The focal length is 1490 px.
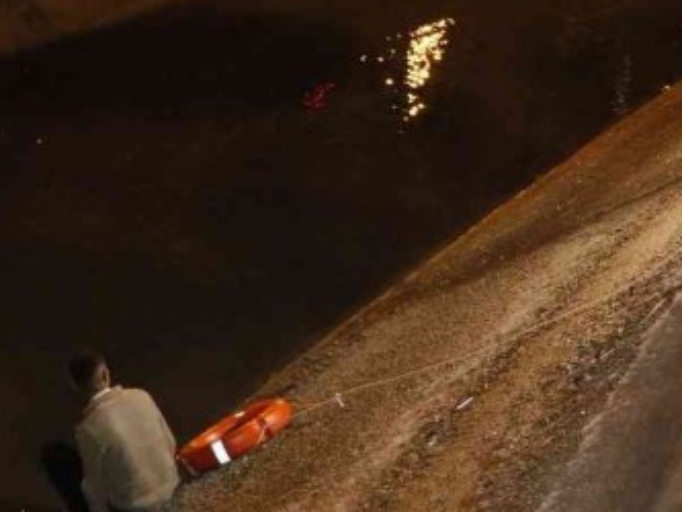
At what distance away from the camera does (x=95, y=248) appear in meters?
12.0

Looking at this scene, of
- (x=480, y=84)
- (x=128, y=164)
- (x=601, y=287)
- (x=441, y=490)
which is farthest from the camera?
(x=480, y=84)

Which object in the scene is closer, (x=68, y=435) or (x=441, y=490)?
(x=441, y=490)

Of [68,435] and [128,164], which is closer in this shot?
[68,435]

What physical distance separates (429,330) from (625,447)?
11.1 feet

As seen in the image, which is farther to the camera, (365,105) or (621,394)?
(365,105)

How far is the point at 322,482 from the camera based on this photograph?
296 inches

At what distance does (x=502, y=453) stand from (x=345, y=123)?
8.74 metres

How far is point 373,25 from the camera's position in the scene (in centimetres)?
1916

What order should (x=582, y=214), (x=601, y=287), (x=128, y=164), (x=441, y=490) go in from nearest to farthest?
(x=441, y=490)
(x=601, y=287)
(x=582, y=214)
(x=128, y=164)

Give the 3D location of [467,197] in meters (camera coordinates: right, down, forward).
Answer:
(1.16, -0.53, 13.53)

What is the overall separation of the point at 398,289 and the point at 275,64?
20.7ft

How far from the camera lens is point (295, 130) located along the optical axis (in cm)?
1504

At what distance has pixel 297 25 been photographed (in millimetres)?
18811

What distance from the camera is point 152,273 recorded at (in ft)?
37.9

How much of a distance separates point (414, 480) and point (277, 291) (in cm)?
447

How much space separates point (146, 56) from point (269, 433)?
30.8 ft

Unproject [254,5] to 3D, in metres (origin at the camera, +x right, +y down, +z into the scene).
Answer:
(-1.13, -3.31, 19.61)

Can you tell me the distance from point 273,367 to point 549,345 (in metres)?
2.56

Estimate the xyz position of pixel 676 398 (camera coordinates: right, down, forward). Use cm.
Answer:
(146, 62, 648)

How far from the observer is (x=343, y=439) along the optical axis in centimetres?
811

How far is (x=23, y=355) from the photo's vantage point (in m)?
10.2

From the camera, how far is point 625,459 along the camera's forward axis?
241 inches
